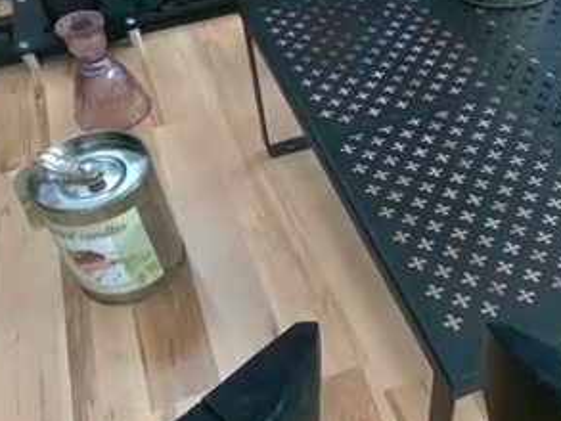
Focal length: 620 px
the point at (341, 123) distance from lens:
0.321m
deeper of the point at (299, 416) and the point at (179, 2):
the point at (179, 2)
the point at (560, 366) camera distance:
0.081m
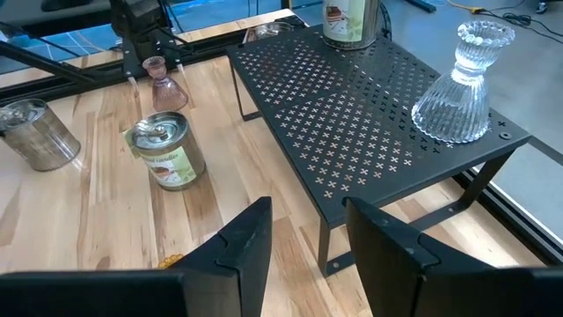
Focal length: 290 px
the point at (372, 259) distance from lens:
0.082m
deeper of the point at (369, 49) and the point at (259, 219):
the point at (369, 49)
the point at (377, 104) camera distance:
0.308m
